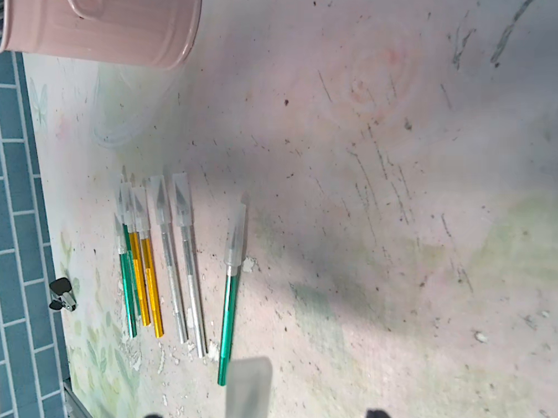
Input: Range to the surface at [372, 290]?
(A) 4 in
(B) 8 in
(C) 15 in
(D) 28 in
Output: B
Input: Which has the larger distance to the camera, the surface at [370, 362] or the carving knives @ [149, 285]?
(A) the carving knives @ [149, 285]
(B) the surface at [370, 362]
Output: A
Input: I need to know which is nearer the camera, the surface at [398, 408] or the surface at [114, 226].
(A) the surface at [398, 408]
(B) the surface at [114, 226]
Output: A
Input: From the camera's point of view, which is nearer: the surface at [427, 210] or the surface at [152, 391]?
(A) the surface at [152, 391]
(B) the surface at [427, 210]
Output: B
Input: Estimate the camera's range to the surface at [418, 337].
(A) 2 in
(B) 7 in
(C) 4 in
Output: B
